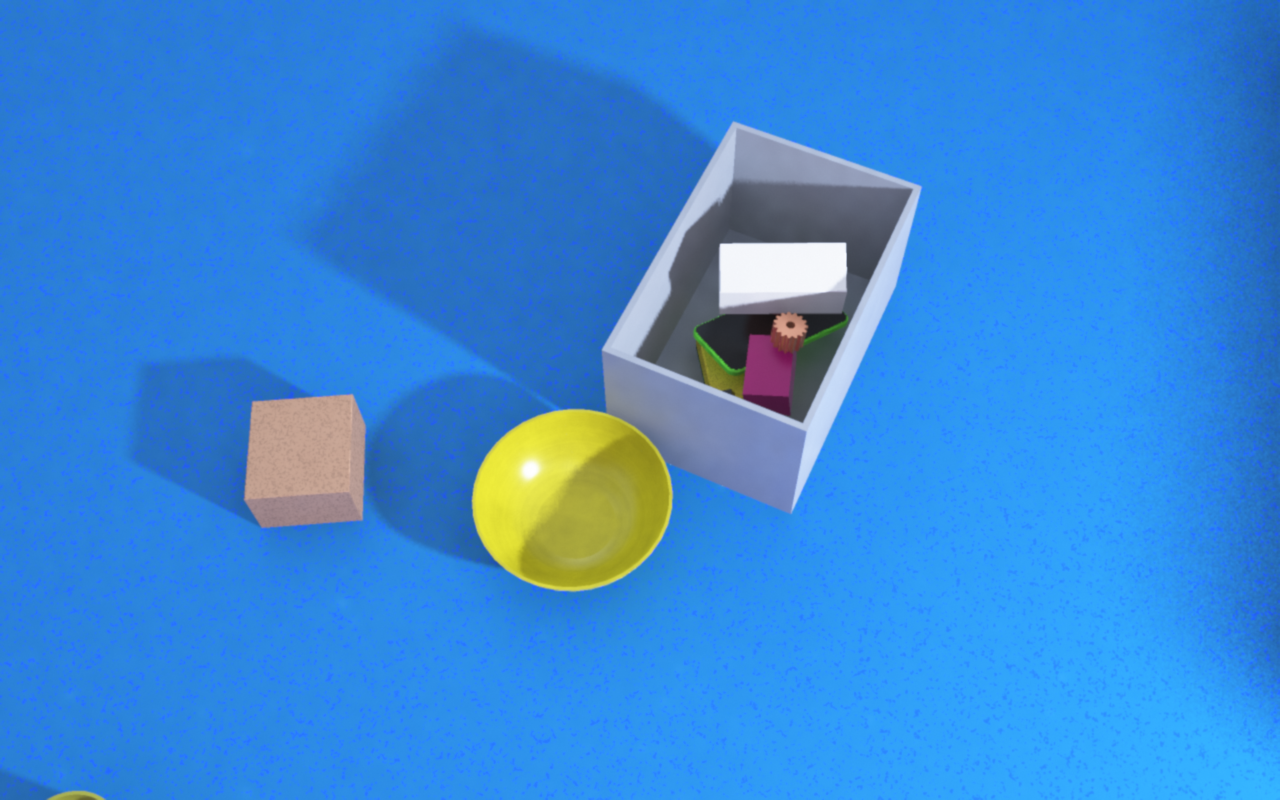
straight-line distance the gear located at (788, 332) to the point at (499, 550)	0.34 m
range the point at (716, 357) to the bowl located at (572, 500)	0.20 m
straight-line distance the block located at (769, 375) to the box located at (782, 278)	0.09 m
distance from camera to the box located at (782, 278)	1.25 m
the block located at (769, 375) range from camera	1.26 m
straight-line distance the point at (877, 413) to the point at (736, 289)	0.22 m
